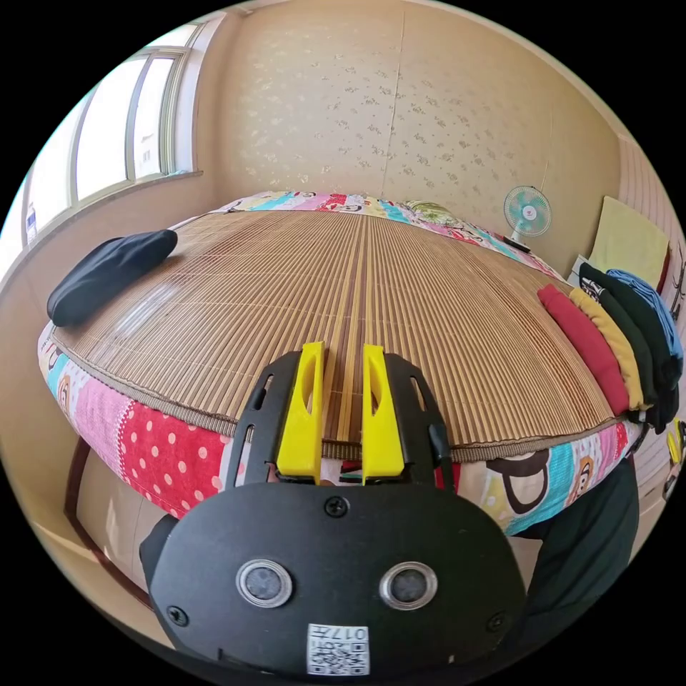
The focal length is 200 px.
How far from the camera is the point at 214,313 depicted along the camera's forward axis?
8.02 inches

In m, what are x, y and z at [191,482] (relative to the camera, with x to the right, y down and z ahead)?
(-0.108, 0.092, 0.096)

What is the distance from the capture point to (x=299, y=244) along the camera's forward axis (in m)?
0.387

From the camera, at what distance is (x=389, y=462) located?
6.4 centimetres

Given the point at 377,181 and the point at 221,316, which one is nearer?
the point at 221,316

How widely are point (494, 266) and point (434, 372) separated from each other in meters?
0.592

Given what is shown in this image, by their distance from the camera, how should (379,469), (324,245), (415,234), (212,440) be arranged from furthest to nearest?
(415,234) > (324,245) > (212,440) > (379,469)

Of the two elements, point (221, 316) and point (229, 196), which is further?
point (229, 196)

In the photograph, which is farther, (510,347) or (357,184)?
(357,184)

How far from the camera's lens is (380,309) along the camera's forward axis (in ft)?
0.776

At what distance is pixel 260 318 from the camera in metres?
0.204

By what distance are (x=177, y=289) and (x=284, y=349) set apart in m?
0.240

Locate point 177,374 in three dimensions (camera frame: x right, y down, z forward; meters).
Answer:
(-0.150, 0.021, 0.140)

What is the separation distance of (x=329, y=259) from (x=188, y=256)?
0.321 m

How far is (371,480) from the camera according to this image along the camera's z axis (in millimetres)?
61

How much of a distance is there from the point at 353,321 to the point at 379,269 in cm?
15.9

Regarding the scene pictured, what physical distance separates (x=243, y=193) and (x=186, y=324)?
1.780 meters

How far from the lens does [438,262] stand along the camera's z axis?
0.414 meters

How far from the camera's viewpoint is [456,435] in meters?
0.129

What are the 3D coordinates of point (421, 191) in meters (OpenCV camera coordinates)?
(0.547, -1.172, 1.150)

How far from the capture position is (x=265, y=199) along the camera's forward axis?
3.222 feet

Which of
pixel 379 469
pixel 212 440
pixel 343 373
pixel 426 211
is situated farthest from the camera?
pixel 426 211

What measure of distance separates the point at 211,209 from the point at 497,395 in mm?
2058
